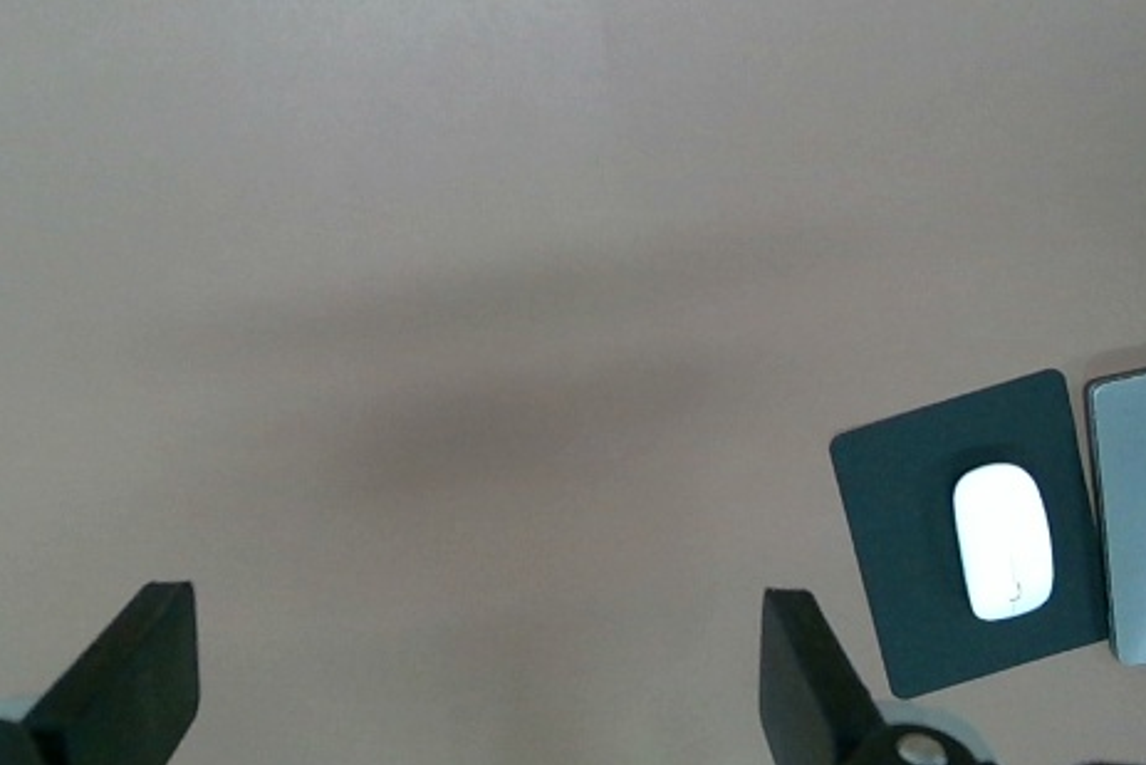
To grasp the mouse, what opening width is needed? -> 6.0 centimetres
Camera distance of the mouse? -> 62.4 centimetres
